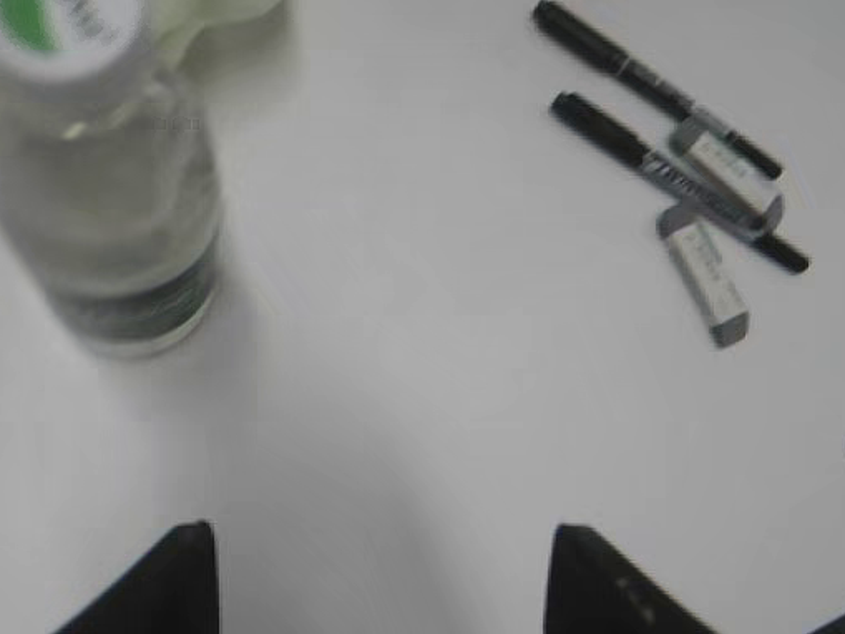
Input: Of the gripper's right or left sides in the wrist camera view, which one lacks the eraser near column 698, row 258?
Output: left
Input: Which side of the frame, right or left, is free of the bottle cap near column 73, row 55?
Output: right
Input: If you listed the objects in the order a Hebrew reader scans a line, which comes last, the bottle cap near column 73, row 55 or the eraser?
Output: the bottle cap
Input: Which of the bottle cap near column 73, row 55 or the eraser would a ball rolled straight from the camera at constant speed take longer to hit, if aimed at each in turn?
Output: the eraser
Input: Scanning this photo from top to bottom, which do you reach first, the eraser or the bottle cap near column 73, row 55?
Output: the bottle cap
